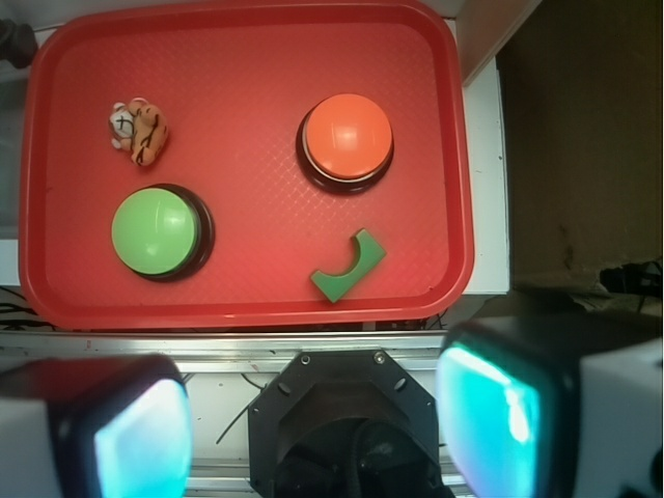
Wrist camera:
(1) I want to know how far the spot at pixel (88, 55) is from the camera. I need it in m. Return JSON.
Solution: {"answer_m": 0.308}
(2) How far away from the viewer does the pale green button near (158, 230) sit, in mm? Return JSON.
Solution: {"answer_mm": 272}
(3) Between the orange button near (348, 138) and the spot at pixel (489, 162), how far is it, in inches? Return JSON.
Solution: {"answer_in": 6.0}
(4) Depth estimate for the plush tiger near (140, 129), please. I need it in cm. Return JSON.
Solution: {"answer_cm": 28.1}
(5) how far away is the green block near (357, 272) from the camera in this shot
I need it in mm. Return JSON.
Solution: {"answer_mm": 293}
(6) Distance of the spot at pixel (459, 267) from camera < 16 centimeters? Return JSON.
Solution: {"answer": false}
